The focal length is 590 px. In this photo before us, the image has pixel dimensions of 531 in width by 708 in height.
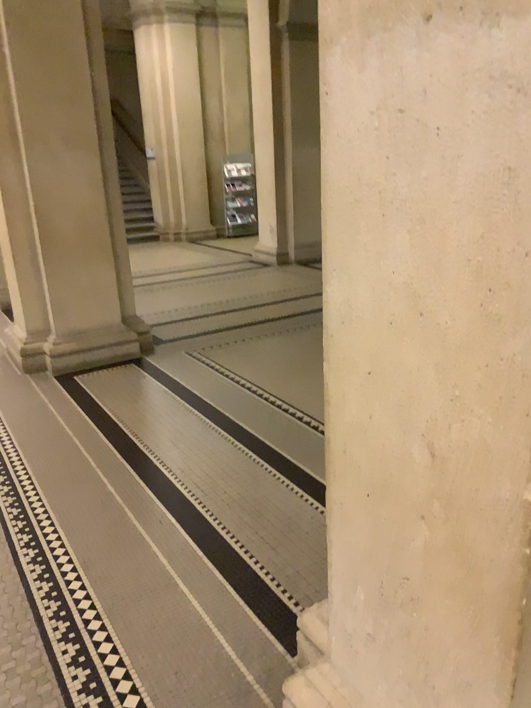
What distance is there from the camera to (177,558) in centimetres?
240

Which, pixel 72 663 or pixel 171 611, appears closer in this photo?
pixel 72 663

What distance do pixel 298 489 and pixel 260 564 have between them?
577 millimetres

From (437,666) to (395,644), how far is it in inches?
4.7

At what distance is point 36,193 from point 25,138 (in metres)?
0.39

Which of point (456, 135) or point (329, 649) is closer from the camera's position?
point (456, 135)

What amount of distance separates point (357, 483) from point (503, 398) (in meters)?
0.48

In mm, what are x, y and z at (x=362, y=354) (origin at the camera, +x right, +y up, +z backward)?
(196, -16, -1180)

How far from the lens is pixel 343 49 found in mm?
1044

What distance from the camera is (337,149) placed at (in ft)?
3.62

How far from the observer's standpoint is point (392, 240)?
1.04 m

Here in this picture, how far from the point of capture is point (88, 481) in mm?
3049

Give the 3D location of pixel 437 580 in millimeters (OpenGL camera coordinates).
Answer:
(328, -446, -1118)

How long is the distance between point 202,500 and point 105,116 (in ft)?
10.5

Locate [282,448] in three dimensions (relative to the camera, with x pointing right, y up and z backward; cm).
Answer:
(10, -56, -326)

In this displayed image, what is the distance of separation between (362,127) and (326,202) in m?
0.17

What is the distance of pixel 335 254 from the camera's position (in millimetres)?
1179

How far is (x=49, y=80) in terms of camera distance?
4.19 m

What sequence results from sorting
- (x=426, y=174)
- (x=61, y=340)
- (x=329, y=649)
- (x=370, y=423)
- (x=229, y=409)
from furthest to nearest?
(x=61, y=340), (x=229, y=409), (x=329, y=649), (x=370, y=423), (x=426, y=174)

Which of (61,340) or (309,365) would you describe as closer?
(309,365)

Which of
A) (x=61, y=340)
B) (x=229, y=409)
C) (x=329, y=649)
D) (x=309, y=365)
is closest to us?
(x=329, y=649)

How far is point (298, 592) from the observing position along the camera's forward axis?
2174 mm

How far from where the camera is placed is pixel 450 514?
3.45 feet
